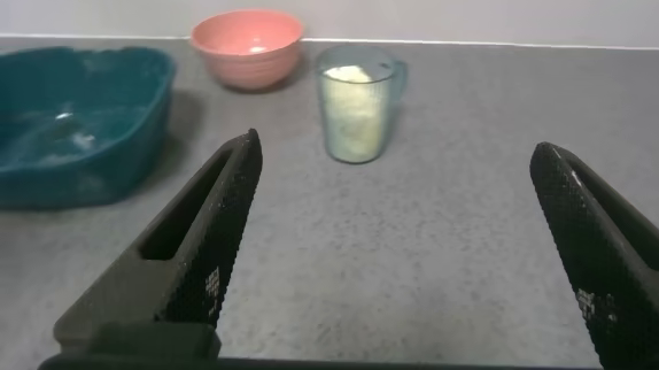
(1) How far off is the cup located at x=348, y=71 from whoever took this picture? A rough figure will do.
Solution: Close to 416 millimeters.
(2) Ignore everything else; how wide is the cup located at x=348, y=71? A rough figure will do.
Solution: Probably around 78 millimeters.
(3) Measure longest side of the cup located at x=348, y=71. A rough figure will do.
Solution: Roughly 129 millimeters at its longest.
